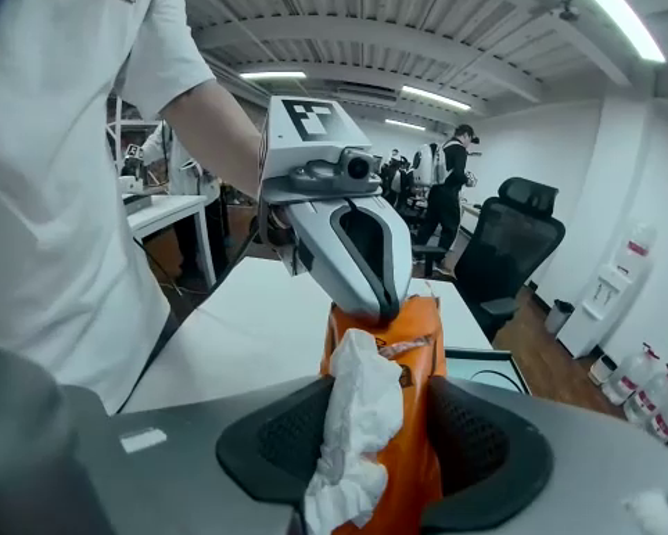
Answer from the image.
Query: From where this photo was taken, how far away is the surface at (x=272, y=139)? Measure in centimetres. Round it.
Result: 13 centimetres
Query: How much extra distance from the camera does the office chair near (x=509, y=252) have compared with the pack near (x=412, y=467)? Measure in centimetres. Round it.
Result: 63 centimetres
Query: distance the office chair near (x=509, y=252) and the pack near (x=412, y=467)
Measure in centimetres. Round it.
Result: 97 centimetres
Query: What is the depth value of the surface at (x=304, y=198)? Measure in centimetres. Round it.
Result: 14 centimetres
